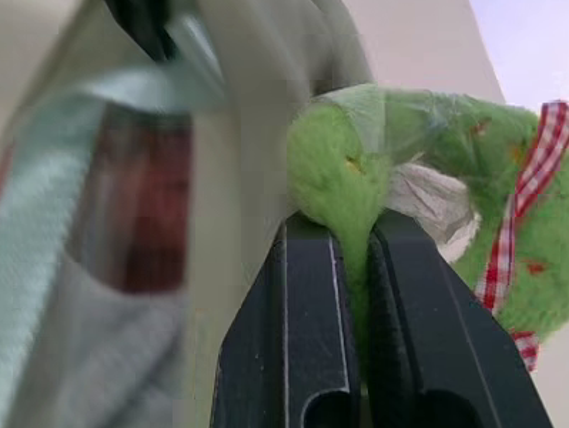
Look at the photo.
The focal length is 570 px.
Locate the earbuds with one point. I can't tell, because I don't see any earbuds.
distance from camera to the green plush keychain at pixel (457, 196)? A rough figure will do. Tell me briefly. I'd estimate 0.11 m.
